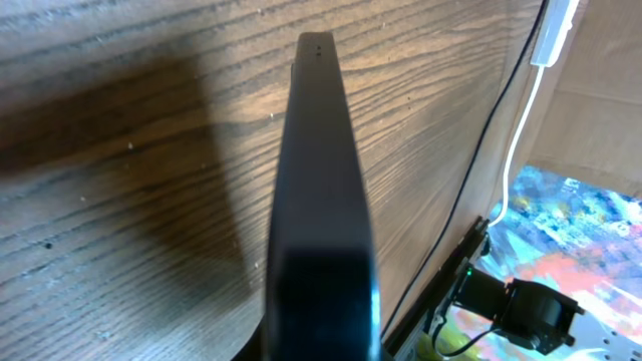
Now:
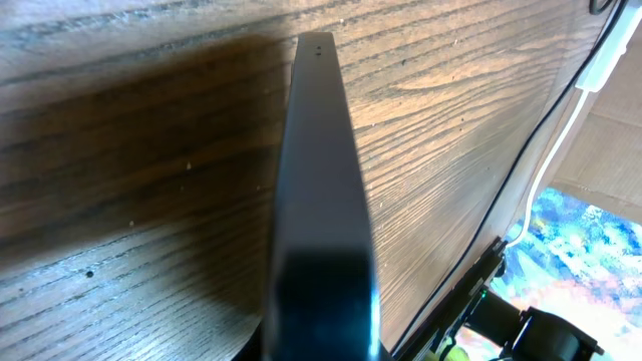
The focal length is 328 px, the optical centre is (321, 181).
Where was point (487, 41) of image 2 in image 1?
[418, 23]
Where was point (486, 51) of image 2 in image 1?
[419, 32]
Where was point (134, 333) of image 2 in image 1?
[101, 304]
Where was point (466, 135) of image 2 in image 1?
[418, 114]
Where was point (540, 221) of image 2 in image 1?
[523, 199]
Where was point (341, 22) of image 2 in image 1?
[259, 12]
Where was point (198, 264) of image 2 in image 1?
[154, 238]
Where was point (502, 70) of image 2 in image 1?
[442, 50]
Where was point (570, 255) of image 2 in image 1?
[555, 228]
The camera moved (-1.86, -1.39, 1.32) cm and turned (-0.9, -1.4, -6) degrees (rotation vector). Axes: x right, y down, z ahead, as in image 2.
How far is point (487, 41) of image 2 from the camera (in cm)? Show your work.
Same point in image 1: (418, 23)
Lens distortion: small
Without the rotation = (418, 23) rotated by (0.9, 1.4, 6) degrees = (444, 27)
Disparity in x = 444 - 487 = -43 px
Pixels from centre = 444 - 321 = 123 px
Depth = (focal length * move right - pixels from centre * move ahead) / disparity = (328 * (-1.86) - 123 * 1.32) / (-43) = (-610.08 - 162.36) / (-43) = -772.44 / (-43) = 18.0 cm
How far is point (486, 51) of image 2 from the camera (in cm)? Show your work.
Same point in image 1: (419, 32)
Lens distortion: small
Without the rotation = (419, 32) rotated by (0.9, 1.4, 6) degrees = (444, 36)
Disparity in x = 444 - 486 = -42 px
Pixels from centre = 444 - 321 = 123 px
Depth = (focal length * move right - pixels from centre * move ahead) / disparity = (328 * (-1.86) - 123 * 1.32) / (-42) = (-610.08 - 162.36) / (-42) = -772.44 / (-42) = 18.4 cm
